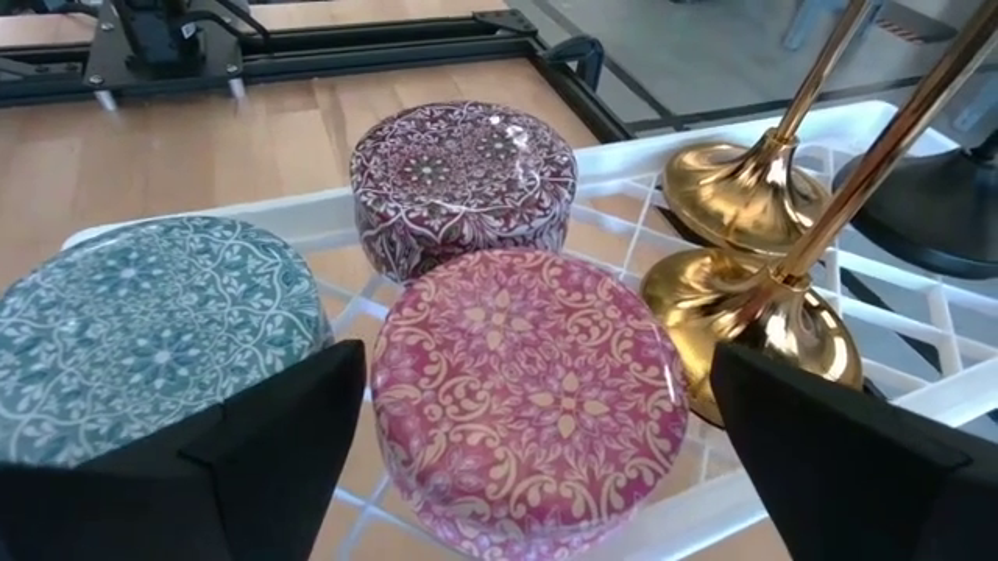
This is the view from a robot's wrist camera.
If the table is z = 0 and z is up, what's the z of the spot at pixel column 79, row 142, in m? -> 0.000 meters.
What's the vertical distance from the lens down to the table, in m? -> 0.271 meters.
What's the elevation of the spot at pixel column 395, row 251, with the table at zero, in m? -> 0.179 meters.
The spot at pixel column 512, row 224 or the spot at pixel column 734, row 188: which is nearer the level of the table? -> The spot at pixel column 734, row 188.
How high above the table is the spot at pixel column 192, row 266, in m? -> 0.190 meters.
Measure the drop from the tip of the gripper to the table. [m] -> 0.177 meters.
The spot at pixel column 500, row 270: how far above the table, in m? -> 0.191 meters.
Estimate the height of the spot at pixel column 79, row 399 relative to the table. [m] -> 0.189 meters.
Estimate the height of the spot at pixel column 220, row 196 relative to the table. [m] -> 0.000 meters.
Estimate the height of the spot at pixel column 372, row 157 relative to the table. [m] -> 0.187 meters.
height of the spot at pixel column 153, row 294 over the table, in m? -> 0.190 meters.
